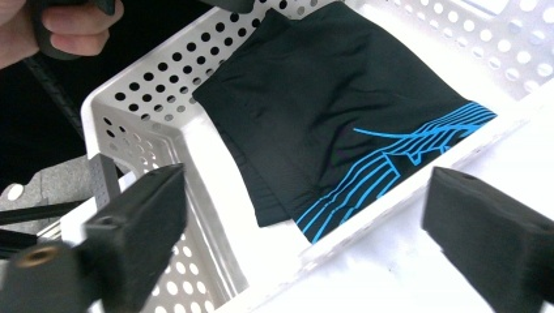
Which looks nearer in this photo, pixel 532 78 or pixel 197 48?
pixel 532 78

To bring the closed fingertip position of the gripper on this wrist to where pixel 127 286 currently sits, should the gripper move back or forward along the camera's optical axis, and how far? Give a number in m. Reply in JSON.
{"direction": "back", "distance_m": 0.050}

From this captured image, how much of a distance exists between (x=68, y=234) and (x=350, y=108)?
298 mm

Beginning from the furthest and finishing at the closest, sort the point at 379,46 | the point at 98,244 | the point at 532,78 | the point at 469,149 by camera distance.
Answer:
the point at 379,46 > the point at 532,78 > the point at 469,149 > the point at 98,244

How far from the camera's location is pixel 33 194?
1.30 metres

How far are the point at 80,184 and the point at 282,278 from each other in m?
1.40

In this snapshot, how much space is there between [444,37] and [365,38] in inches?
2.49

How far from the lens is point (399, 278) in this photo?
0.19 meters

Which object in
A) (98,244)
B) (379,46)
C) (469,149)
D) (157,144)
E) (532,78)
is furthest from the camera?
(157,144)

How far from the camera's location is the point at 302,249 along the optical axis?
212 mm

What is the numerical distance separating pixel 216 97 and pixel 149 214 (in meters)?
0.20

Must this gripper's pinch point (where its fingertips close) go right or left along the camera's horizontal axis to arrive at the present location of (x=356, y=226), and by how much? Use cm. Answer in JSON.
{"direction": "right", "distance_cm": 2.8}

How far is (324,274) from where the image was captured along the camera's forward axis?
202mm

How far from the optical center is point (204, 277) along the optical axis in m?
0.22

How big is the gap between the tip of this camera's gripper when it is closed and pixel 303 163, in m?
0.11

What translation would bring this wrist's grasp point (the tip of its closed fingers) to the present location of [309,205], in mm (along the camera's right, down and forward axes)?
(14, 25, 82)

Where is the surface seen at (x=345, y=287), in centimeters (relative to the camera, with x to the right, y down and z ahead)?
(4.8, 9.0, 19.5)

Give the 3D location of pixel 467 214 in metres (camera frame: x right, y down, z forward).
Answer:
(0.049, 0.015, 0.073)

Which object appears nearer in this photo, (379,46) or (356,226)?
(356,226)

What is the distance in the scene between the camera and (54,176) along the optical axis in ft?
4.29

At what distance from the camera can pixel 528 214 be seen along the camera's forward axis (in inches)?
2.46

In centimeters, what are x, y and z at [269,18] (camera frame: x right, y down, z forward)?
(-0.5, -12.4, 25.2)

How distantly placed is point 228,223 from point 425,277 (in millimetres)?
151

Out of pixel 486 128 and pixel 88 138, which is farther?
pixel 88 138

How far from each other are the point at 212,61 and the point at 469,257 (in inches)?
9.57

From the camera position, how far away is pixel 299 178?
0.706 feet

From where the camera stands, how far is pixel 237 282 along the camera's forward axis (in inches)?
8.60
